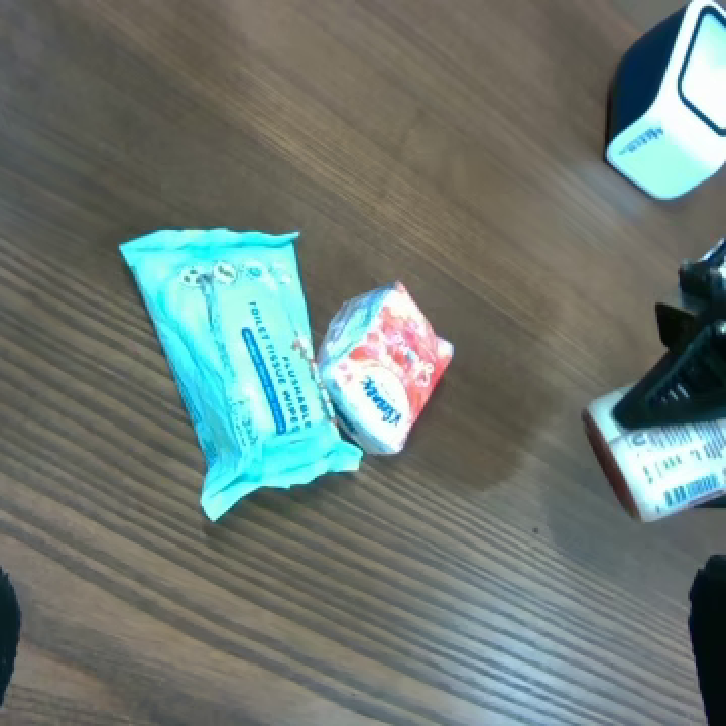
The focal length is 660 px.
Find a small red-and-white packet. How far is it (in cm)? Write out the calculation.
Position in the image: (384, 353)
Edge pixels: (326, 336), (430, 393)
Apparent span = √((430 − 326)² + (393 − 336)²) = 119 px
Physical span ≈ 6.0 cm
Depth = focal length × physical span / apparent span = 660 × 6.0 / 119 = 33.3 cm
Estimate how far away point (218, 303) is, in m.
0.280
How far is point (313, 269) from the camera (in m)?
0.347
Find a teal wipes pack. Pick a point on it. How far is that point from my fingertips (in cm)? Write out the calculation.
Where the fingertips would meet: at (350, 596), depth ≈ 9.5 cm
Teal wipes pack: at (218, 279), depth ≈ 28.4 cm
Forward = object depth − fingertip depth = 28.4 − 9.5 = 18.9 cm
Right of the fingertips ≈ -5.9 cm
Down from the fingertips ≈ -7.1 cm
Total distance = √(forward² + right² + down²) = √(18.9² + (-5.9)² + (-7.1)²) = 21.0 cm
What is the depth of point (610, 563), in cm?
40.9
